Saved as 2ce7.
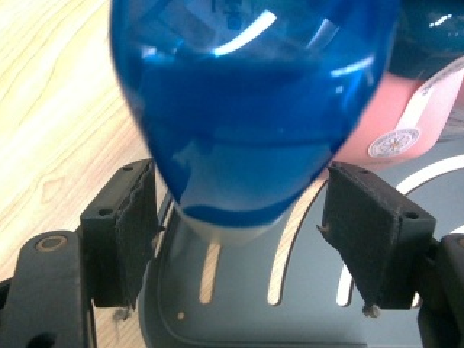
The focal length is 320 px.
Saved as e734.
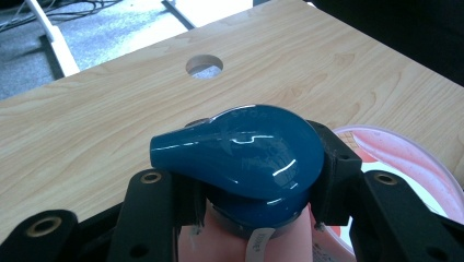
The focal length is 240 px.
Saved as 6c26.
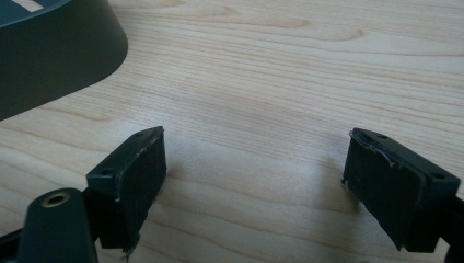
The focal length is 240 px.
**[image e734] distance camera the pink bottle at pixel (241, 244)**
approx. 7.8 cm

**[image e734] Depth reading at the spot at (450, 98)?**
approx. 29.4 cm

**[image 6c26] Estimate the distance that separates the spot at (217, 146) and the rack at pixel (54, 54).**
approx. 8.2 cm

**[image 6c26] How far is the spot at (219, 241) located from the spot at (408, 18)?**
approx. 17.2 cm

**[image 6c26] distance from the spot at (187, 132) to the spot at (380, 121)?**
approx. 9.2 cm

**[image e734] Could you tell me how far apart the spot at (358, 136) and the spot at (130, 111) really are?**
approx. 22.8 cm

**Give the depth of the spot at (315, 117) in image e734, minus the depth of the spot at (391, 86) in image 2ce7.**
17.9 cm

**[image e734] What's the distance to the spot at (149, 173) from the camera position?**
approx. 7.5 cm

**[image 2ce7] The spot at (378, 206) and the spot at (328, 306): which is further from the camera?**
the spot at (328, 306)

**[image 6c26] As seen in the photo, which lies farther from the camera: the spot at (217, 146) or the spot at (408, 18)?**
the spot at (408, 18)

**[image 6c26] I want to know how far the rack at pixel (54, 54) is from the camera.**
approx. 10.3 cm

